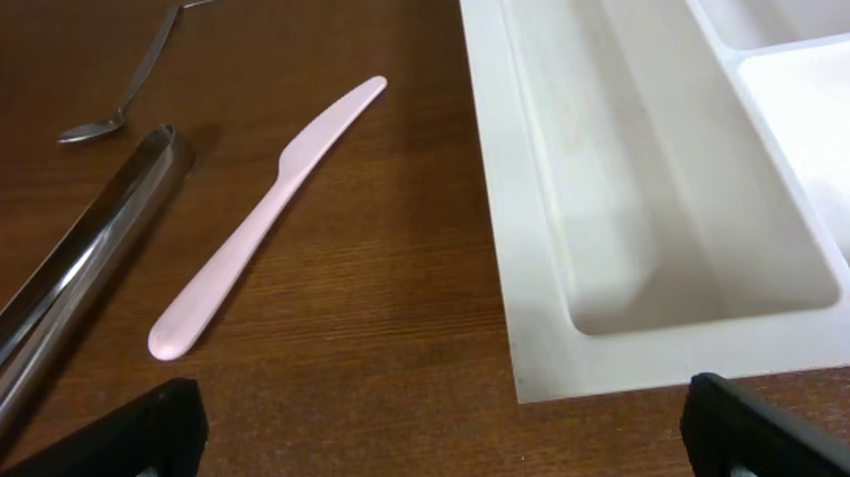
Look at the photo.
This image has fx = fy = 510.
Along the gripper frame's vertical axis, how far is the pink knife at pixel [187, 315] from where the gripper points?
5.9 cm down

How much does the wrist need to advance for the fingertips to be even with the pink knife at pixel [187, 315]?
10.8 cm

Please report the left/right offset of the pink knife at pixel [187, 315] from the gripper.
11.2 cm to the left

